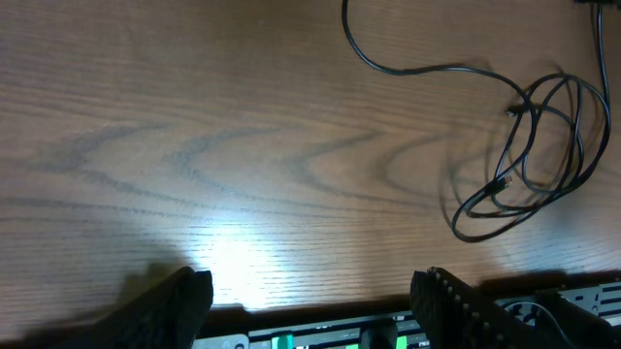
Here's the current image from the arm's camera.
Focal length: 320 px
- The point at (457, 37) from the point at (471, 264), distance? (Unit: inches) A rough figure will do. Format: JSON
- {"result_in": 11}
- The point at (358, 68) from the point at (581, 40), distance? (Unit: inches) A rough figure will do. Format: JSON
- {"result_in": 12}
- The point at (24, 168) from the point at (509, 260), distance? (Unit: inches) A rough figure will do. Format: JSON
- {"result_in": 22}
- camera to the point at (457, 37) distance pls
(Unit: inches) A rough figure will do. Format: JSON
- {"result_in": 14}
